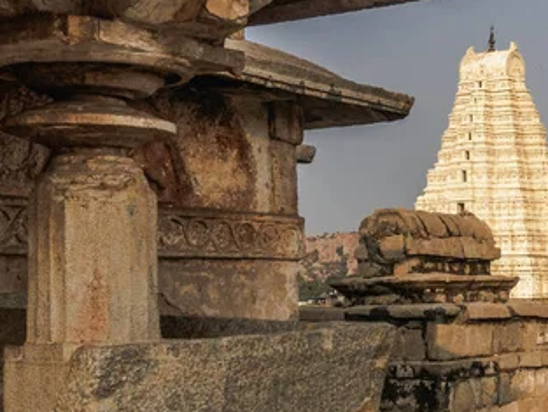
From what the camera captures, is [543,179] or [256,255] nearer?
[256,255]

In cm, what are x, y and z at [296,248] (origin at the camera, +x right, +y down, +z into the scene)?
(12, 21, 586)

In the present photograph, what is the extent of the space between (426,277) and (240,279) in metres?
3.86

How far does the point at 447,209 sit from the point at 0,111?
34.0 metres

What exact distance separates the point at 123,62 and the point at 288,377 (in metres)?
0.93

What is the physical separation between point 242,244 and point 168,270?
53 cm

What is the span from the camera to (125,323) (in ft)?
9.95

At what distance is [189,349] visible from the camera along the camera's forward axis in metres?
2.63

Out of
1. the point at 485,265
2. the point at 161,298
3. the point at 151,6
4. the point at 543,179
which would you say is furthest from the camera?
the point at 543,179

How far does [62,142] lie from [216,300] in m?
2.41

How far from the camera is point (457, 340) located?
8448mm

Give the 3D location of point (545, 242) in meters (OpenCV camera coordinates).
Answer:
(8.61, 1.17, 36.78)

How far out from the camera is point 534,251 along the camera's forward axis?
36.3 m

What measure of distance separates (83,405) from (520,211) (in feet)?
115

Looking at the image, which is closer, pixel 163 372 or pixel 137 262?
pixel 163 372

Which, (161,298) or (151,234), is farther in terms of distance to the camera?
(161,298)

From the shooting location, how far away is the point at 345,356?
3114 millimetres

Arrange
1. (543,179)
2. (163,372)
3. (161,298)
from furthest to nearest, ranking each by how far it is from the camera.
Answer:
(543,179), (161,298), (163,372)

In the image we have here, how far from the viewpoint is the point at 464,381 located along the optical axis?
8.40 m

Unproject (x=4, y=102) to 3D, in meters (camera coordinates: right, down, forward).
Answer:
(-1.00, -0.38, 4.30)

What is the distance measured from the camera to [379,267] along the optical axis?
30.4 feet

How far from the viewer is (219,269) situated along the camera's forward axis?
5418mm

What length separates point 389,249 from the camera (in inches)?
364
